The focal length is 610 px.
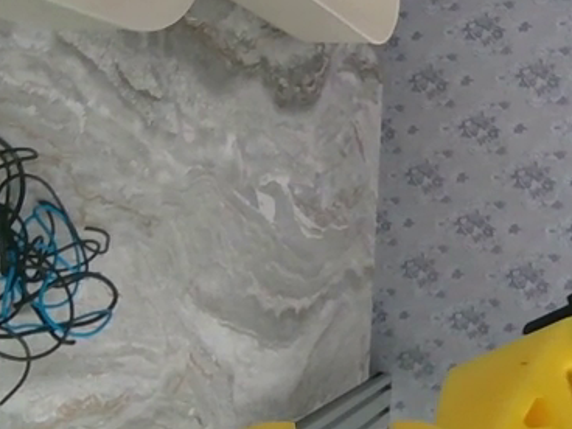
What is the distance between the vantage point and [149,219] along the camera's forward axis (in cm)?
39.4

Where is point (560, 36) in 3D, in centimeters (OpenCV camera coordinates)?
(30.6, -19.9, 65.9)

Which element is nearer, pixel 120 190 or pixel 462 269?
pixel 120 190

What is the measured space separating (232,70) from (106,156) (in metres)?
0.137

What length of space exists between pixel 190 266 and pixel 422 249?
0.393 metres

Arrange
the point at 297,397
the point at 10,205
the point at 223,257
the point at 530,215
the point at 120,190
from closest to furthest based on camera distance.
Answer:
the point at 10,205, the point at 120,190, the point at 223,257, the point at 297,397, the point at 530,215

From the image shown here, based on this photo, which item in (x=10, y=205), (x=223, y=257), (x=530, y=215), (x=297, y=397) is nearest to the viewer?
(x=10, y=205)

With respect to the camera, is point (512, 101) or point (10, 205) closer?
point (10, 205)

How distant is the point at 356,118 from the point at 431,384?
0.344 metres

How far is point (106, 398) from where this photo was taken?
14.59 inches

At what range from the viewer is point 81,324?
1.045 feet

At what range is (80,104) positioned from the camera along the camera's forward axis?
34.4 cm

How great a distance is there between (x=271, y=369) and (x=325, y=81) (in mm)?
269

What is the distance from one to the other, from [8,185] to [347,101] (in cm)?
39.2

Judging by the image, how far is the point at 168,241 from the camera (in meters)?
0.410

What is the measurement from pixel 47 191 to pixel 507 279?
1.751ft

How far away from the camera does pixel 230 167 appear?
46.3 centimetres

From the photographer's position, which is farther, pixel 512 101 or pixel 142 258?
pixel 512 101

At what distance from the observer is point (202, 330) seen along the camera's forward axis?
0.443 metres

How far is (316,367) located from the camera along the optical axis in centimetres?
59.5

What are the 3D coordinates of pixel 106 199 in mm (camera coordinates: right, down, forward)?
(-104, -8, 363)

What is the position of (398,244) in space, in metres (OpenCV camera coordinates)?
(0.142, 0.038, 0.761)

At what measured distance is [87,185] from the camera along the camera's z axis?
35.2cm
